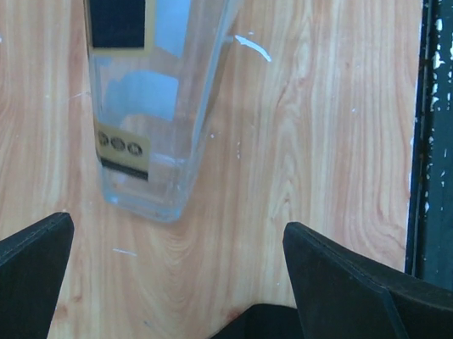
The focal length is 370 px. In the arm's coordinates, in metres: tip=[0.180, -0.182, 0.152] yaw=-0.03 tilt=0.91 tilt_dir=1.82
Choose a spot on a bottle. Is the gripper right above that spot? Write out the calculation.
Bottle: pixel (160, 15)
Spot straight below the gripper: (241, 204)
Offset right in the image ~ -0.008 m
Offset up in the image ~ 0.086 m
Image right, in the arm's axes = (cos(yaw), sin(yaw)) = (cos(-0.03), sin(-0.03)) = (1.000, -0.030)
Image up, in the arm's axes = (-sin(yaw), cos(yaw)) = (0.030, 1.000)
Move = offset right * image right + offset up * image up = -0.008 * (1.000, -0.030) + 0.086 * (0.030, 1.000) = (-0.005, 0.086) m
New position = tip + move = (0.180, -0.182) + (-0.005, 0.086) = (0.175, -0.096) m
Distance to move = sqrt((-0.005)**2 + 0.086**2) = 0.086 m
Lined up (within 0.02 m)? 0.086 >= 0.02, so no
